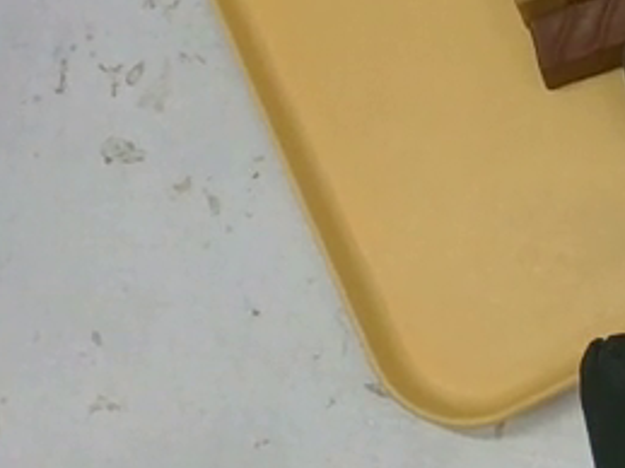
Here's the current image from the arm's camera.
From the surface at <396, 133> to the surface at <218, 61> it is 85 mm.
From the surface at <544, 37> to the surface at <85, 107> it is 198 mm.
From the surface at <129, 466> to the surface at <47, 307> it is 76 mm.
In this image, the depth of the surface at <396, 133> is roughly 360 mm.
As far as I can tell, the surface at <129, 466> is 389 mm from the camera.
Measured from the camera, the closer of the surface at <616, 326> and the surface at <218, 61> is the surface at <616, 326>.
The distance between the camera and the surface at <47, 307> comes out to 422 mm.
